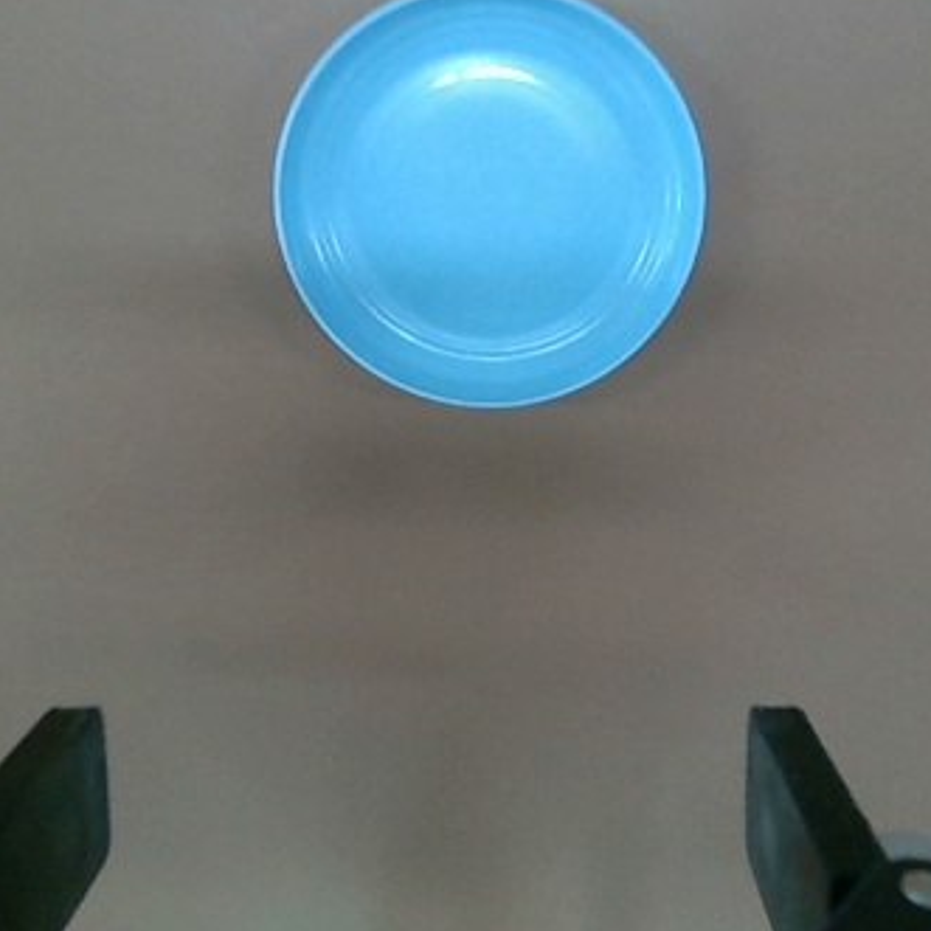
The range from the camera to the blue plate at 493,195 is 52 cm.
As shown by the wrist cam, the gripper reaches the blue plate at 493,195 in aim by moving up.
